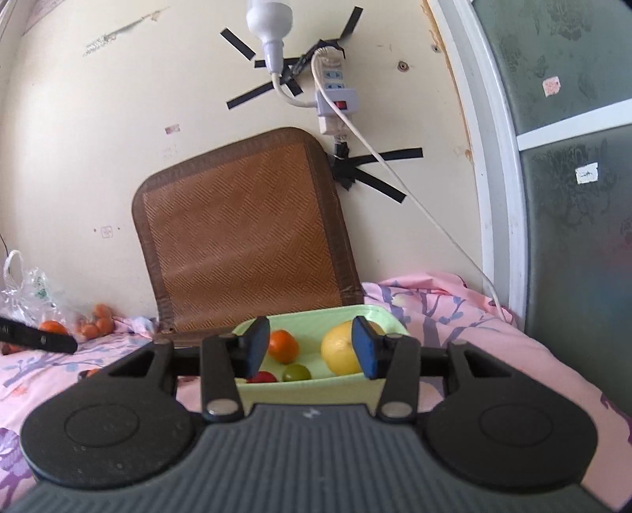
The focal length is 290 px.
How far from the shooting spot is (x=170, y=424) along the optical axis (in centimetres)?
4.7

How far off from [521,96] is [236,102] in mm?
476

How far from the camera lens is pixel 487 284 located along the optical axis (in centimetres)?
46.7

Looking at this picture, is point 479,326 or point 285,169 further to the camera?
point 285,169

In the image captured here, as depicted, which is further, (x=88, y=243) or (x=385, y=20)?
(x=88, y=243)

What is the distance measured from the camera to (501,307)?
1.229ft

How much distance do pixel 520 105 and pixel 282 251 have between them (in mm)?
445

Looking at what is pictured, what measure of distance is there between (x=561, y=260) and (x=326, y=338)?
329 millimetres

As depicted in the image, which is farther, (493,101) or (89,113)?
(89,113)

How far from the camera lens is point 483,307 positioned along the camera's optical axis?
0.391 m

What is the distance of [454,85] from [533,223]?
1.001 feet

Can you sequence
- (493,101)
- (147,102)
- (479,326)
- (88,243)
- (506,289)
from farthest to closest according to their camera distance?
(88,243) → (147,102) → (506,289) → (493,101) → (479,326)

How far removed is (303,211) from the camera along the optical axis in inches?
18.68

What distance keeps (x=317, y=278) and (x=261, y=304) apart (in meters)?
0.107

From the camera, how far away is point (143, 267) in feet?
1.740

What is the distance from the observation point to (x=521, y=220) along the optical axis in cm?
35.3

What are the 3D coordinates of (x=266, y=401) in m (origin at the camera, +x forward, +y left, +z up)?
(0.198, 0.031, -0.110)

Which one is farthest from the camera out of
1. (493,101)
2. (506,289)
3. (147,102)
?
(147,102)

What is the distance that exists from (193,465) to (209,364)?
38 mm

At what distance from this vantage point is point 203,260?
0.502m

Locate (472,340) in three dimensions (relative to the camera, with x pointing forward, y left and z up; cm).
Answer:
(28.4, -18.4, -9.8)

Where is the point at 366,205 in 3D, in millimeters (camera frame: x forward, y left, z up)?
(490, -98, 81)

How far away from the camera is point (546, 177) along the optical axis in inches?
11.38
